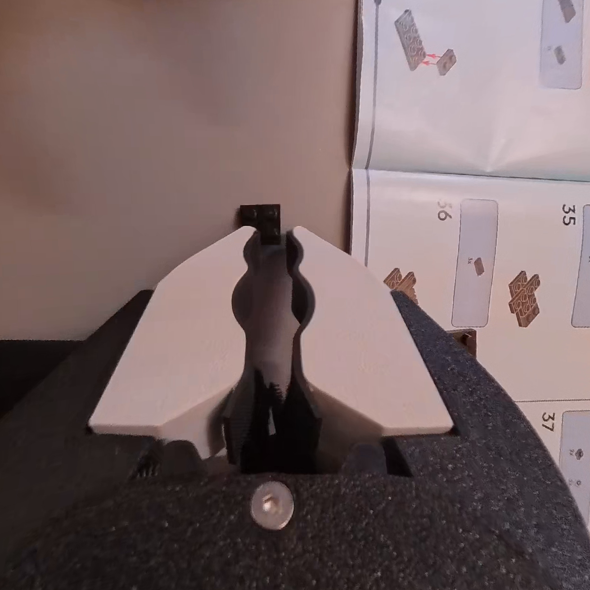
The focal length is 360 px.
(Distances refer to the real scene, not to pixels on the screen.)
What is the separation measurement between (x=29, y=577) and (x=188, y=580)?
0.062ft

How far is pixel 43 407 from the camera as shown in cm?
6.7

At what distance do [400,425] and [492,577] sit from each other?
2.3 cm

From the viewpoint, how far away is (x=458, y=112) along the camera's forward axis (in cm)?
15.0

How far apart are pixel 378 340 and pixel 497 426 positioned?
1.04 inches

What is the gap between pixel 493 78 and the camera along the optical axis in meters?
0.150

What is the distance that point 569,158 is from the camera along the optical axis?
161mm

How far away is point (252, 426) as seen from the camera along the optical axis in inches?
5.96

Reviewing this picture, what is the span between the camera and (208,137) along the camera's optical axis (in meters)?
0.136

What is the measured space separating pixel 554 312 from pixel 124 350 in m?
0.181

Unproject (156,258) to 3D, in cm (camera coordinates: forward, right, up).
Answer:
(14.0, -5.5, 1.6)

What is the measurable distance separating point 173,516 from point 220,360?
0.099ft

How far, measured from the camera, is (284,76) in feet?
0.448

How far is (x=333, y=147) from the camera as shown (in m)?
0.145

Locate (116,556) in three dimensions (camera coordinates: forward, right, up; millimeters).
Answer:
(48, -22, -32)

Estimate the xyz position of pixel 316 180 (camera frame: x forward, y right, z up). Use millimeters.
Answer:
(146, 9, 48)

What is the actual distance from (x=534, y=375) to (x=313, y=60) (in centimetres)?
17.0

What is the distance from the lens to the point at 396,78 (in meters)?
0.143
